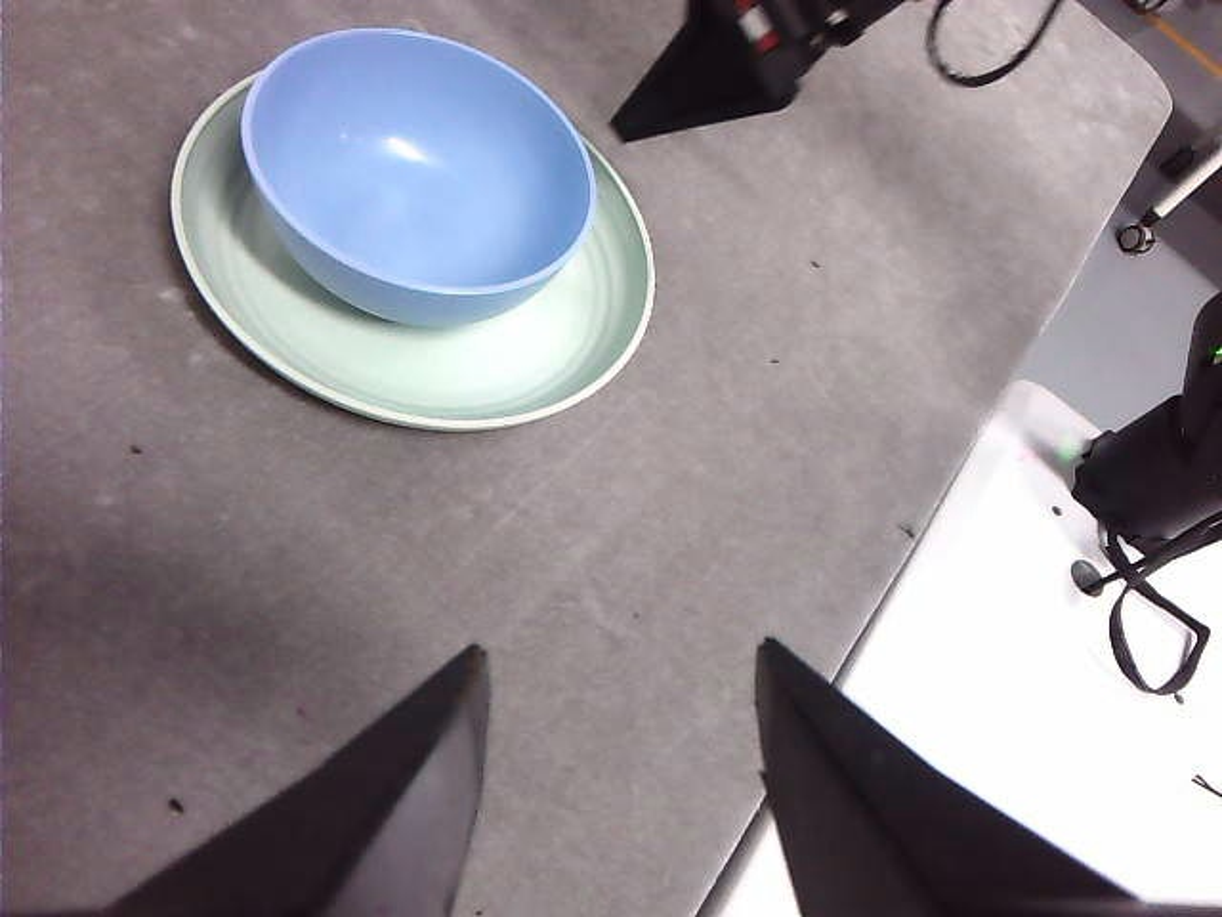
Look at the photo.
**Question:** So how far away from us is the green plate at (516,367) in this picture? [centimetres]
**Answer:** I'd estimate 37.9 centimetres.

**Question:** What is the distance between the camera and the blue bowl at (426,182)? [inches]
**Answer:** About 15.8 inches from the camera.

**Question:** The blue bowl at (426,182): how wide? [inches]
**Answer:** 5.2 inches or so.

